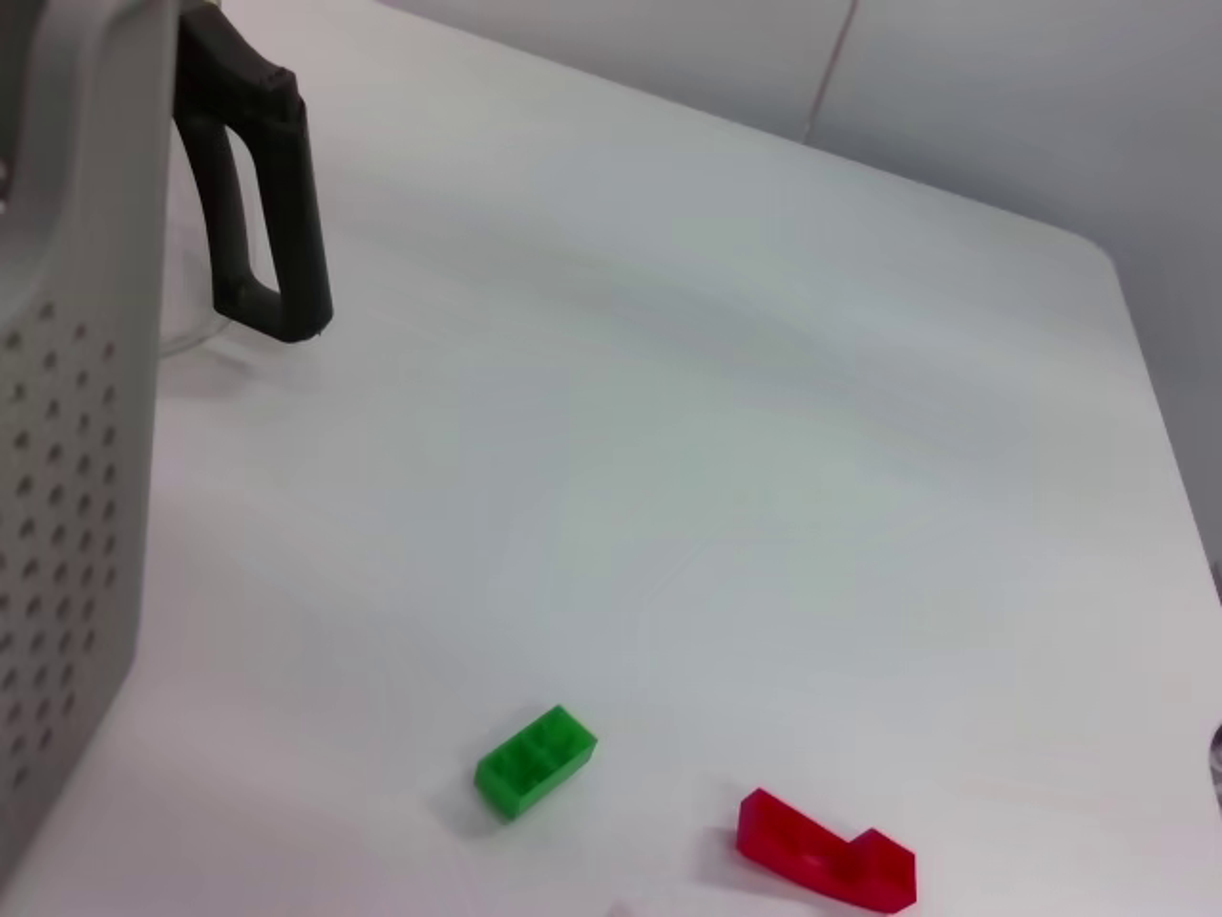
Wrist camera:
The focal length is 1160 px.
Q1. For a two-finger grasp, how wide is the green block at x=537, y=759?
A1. 0.018 m

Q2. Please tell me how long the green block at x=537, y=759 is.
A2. 0.033 m

